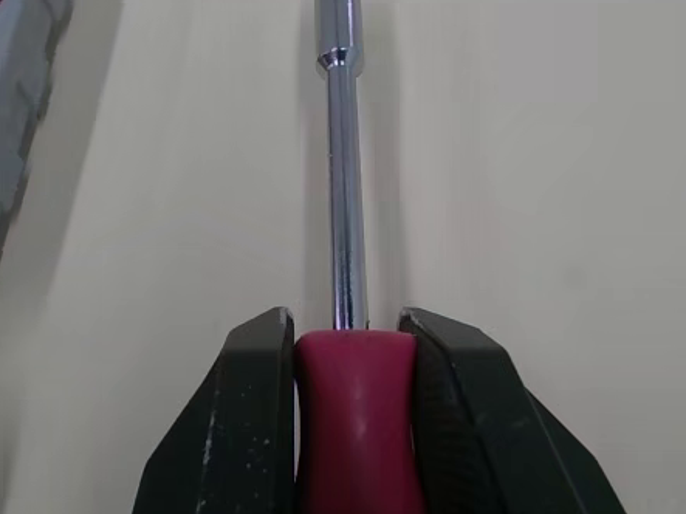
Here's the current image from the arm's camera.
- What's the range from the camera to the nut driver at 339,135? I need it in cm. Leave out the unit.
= 11.4
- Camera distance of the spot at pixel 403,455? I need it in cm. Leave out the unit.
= 7.9
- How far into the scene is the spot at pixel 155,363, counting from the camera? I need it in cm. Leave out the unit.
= 11.4
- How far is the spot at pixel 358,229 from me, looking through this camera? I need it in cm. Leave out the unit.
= 10.8
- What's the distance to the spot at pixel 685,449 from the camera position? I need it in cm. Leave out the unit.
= 10.7
